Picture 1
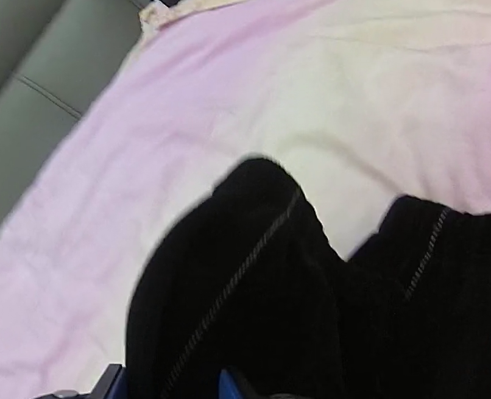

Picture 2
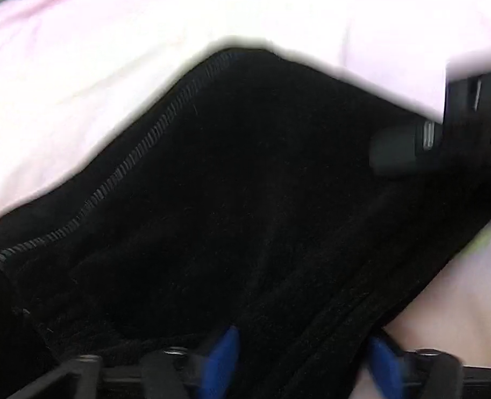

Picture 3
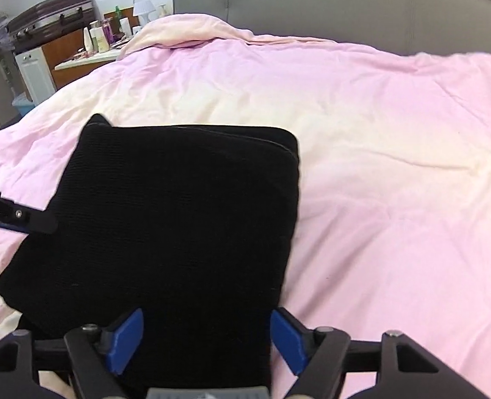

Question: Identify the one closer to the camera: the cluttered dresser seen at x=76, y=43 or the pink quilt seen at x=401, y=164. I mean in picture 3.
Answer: pink quilt

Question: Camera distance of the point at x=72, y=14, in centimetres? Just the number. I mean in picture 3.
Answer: 149.7

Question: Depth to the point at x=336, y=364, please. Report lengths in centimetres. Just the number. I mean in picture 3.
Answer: 7.2

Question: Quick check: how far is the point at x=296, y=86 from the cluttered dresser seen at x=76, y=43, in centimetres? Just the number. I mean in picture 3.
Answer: 166.5

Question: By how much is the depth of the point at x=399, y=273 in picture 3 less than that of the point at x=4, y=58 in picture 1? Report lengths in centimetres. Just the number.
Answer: 58.5

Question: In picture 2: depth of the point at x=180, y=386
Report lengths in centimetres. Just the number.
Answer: 8.4

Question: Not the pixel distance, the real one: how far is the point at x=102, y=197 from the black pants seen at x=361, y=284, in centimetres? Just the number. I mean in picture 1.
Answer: 34.9

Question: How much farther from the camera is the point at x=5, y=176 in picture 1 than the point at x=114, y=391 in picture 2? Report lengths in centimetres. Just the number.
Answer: 72.2

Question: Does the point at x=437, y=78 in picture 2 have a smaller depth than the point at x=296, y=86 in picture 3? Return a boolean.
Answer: true

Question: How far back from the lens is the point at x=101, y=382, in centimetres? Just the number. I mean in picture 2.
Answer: 8.7

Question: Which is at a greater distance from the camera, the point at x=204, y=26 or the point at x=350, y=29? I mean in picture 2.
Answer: point at x=204, y=26

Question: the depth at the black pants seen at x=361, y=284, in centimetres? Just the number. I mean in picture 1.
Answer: 22.7

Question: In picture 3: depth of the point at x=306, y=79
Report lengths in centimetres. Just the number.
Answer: 58.2

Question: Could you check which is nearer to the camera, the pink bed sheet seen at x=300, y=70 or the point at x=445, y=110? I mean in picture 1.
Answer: point at x=445, y=110

